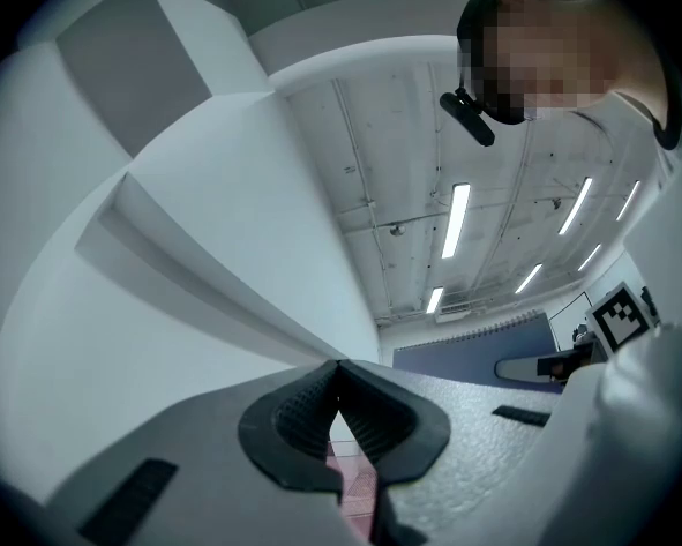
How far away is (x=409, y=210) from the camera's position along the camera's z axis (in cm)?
237.8

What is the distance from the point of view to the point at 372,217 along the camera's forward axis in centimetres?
211.8

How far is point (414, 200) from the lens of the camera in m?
2.238

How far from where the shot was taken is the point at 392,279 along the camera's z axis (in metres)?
3.776

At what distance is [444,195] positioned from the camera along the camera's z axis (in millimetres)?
2221

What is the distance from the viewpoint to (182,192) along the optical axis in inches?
12.29

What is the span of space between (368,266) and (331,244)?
4.975 ft

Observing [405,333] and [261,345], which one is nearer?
[261,345]

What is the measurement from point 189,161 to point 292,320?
68.3 cm

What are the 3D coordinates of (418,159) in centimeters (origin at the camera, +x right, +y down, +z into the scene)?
(92.8, -134.9, 178.9)

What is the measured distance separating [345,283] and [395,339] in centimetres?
413.3

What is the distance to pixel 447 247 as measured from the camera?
2326 mm

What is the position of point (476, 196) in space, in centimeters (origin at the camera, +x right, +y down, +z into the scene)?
(216.4, -122.2, 229.0)

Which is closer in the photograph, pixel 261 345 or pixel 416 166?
pixel 261 345

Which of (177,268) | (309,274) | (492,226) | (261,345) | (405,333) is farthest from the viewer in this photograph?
(405,333)

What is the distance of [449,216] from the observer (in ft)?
6.284

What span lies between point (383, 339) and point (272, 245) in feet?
17.608

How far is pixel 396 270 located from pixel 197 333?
3486mm

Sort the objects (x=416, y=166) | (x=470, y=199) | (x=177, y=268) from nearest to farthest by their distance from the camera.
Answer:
(x=177, y=268)
(x=416, y=166)
(x=470, y=199)

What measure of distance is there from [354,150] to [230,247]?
166.7cm

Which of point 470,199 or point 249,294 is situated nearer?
point 249,294

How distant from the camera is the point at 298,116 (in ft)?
4.156

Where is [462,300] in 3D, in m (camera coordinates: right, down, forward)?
(3.608, 0.810, 4.600)
